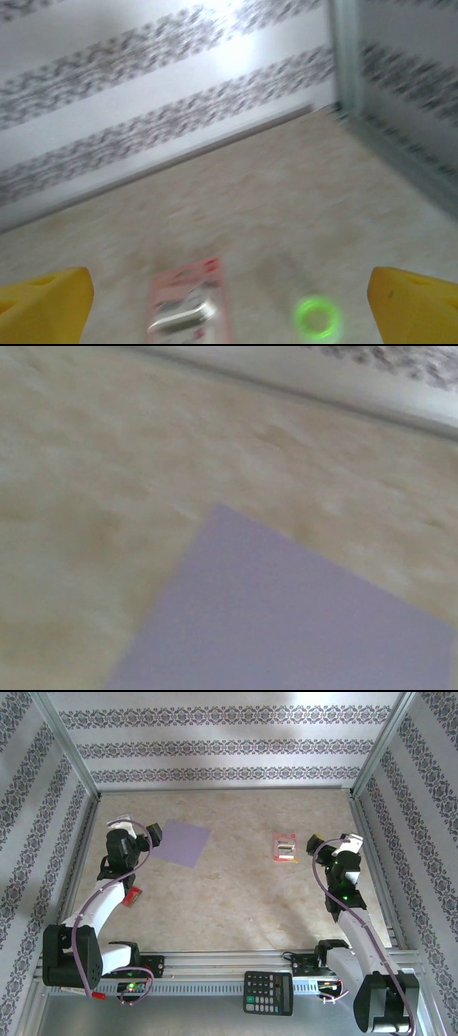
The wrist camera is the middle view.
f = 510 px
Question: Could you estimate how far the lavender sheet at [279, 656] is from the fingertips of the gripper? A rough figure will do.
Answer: 236mm.

